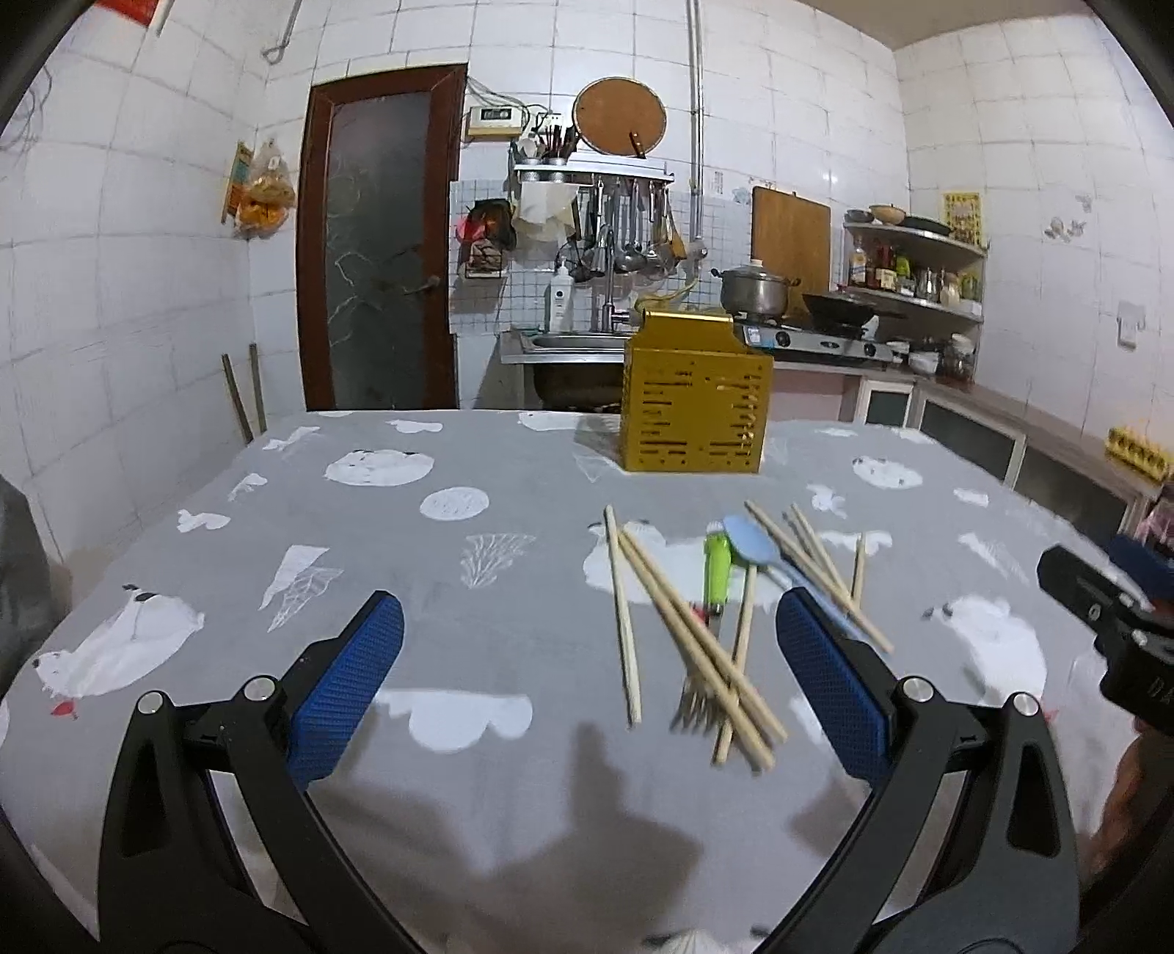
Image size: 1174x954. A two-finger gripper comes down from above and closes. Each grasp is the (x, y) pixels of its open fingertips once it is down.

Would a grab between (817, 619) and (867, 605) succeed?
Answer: Yes

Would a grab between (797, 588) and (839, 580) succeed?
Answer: Yes

